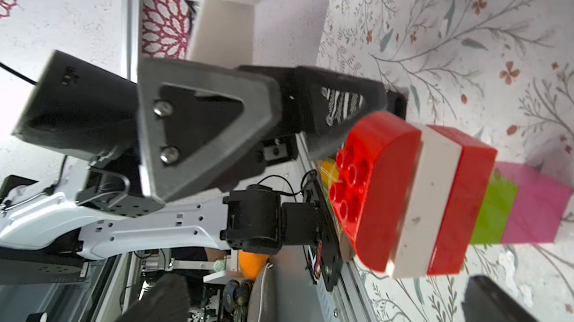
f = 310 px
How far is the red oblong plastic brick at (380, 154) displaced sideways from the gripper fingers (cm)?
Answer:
2.2 cm right
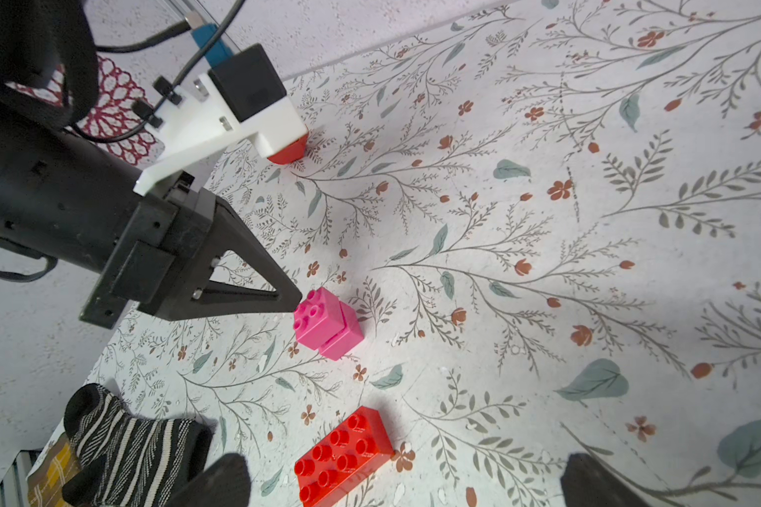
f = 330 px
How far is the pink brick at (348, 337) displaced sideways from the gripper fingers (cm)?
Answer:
4.7 cm left
